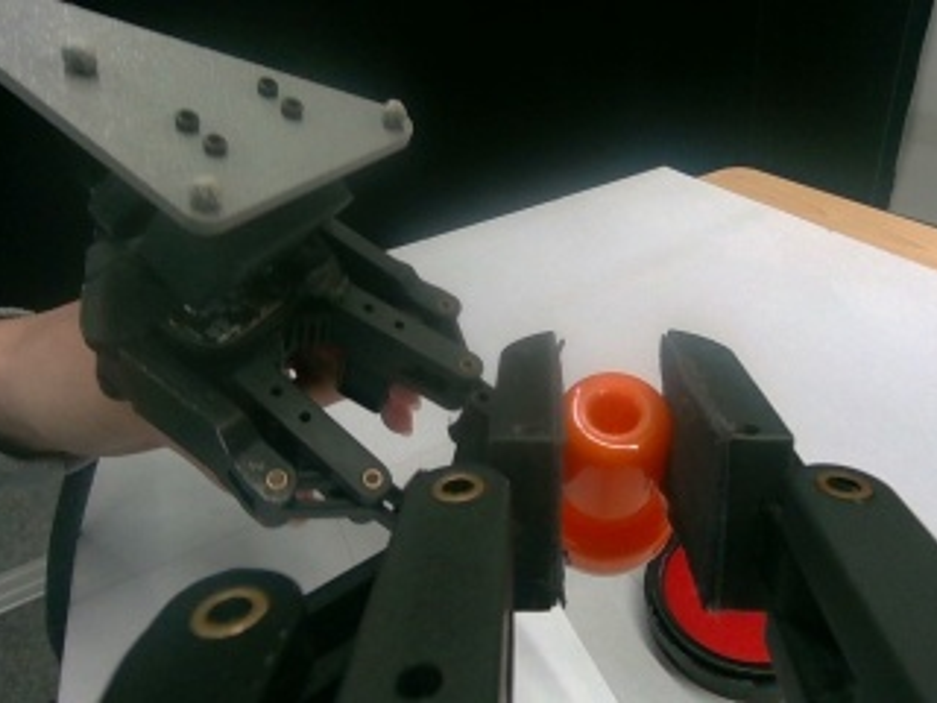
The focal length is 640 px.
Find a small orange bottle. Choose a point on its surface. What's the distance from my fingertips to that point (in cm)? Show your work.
Where the fingertips would meet: pixel (605, 388), depth: about 11.2 cm
Small orange bottle: pixel (619, 423), depth: about 9.6 cm
Ahead = object depth - fingertip depth = 9.6 - 11.2 = -1.6 cm
Right of the fingertips: about 0.1 cm
Down from the fingertips: about 0.4 cm
Distance = sqrt(ahead^2 + right^2 + down^2) = sqrt((-1.6)^2 + 0.1^2 + 0.4^2) = 1.7 cm
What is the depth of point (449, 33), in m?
0.777
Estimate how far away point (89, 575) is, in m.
0.271
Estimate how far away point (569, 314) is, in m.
0.411
